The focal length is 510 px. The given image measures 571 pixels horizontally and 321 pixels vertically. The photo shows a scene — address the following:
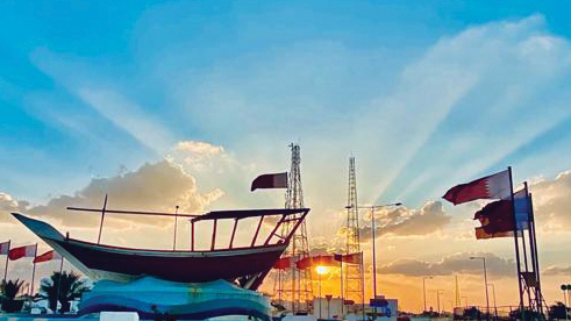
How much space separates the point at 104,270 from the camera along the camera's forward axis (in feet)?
101

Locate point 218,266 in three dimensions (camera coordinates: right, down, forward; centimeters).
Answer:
(-423, 684, 3138)

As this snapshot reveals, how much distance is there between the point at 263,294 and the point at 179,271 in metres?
6.32

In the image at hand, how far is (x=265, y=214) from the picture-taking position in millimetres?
33492

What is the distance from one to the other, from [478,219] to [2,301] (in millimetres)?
53444

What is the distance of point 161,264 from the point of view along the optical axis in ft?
100

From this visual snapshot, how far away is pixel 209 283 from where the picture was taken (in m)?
31.6

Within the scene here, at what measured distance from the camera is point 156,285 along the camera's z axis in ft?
99.8

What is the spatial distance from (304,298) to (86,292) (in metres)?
46.8

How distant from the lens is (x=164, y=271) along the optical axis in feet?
101

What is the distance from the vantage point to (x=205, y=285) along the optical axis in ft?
103

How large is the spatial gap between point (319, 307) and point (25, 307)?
102 feet

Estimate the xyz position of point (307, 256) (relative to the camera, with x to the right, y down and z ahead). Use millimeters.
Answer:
(2779, 12463, 63482)

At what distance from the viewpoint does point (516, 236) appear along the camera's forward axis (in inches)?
784

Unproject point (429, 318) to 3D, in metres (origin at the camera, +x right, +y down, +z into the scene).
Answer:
(22.15, 24.63, 76.83)

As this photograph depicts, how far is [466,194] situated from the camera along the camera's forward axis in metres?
21.5
